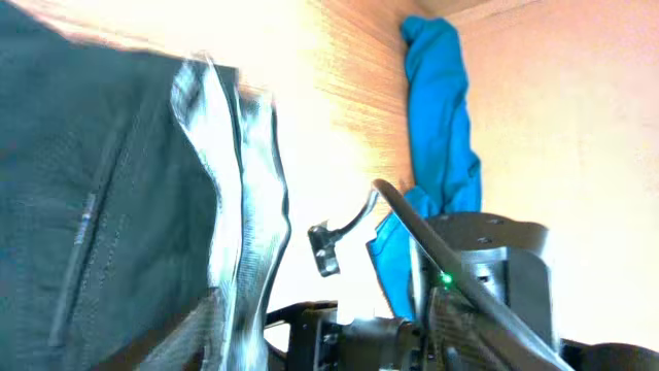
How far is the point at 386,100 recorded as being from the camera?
1.708 ft

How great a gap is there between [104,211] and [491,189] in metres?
0.699

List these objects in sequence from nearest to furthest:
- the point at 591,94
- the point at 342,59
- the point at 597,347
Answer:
the point at 597,347 → the point at 342,59 → the point at 591,94

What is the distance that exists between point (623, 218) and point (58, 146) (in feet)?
2.608

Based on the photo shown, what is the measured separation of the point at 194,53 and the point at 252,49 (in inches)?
2.59

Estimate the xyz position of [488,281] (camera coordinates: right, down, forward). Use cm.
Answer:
(7.2, 4.3, 15.2)

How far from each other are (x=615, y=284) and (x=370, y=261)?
1.640 ft

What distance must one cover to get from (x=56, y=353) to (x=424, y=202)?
448 mm

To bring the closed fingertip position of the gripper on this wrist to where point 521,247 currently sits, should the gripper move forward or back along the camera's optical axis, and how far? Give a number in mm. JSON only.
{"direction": "forward", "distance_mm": 53}

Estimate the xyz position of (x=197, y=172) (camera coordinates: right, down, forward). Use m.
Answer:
(-0.108, -0.011, 0.270)

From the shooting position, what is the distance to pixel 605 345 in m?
0.181

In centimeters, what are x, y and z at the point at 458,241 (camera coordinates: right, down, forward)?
(6.2, 2.7, 16.1)

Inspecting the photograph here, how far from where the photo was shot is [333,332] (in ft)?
0.703

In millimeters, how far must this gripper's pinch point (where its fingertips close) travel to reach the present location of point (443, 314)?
32

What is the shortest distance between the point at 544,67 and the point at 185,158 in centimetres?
68.8

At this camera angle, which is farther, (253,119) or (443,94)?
(443,94)

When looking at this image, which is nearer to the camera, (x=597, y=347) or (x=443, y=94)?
(x=597, y=347)

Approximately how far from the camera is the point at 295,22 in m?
0.384

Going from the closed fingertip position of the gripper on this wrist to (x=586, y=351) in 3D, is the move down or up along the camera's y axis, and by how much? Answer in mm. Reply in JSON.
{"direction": "down", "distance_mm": 56}

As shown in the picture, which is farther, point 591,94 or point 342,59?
point 591,94

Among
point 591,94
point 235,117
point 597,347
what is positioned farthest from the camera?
point 591,94

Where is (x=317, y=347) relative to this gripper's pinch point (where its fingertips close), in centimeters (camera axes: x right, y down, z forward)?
(-0.7, 6.3, 10.5)

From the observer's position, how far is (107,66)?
0.232 meters

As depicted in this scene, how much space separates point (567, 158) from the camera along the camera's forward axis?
2.075ft

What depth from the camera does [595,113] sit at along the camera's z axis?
604mm

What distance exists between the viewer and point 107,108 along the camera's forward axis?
228 mm

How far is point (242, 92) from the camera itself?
0.316m
